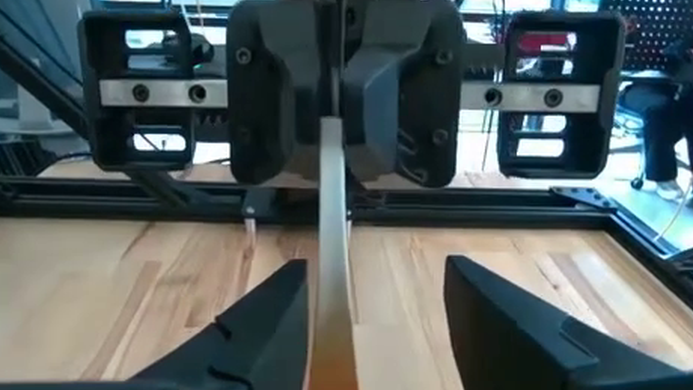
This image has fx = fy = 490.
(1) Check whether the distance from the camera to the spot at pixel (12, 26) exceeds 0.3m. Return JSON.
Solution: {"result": true}
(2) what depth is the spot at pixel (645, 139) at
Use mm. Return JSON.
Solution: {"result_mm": 2795}
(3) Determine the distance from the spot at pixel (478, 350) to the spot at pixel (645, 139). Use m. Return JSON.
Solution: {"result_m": 3.197}
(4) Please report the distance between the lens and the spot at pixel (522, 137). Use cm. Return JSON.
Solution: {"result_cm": 18.1}
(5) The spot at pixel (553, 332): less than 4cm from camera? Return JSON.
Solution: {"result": false}
